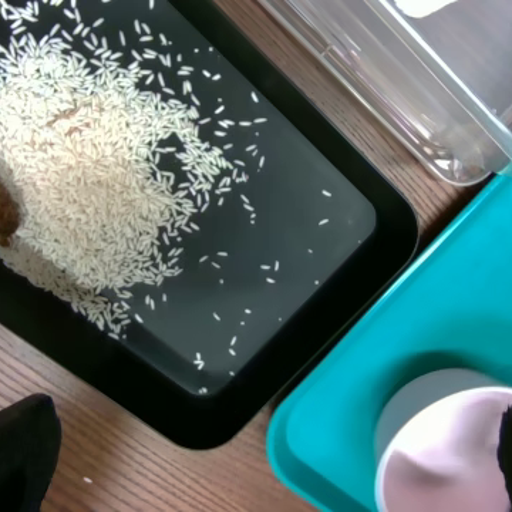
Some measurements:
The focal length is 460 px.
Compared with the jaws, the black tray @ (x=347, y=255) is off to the right.
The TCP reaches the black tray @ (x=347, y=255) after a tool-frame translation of 4.1 centimeters to the right, 5.2 centimeters down and 18.5 centimeters forward.
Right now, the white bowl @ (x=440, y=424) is 24.8 centimeters from the gripper tips.
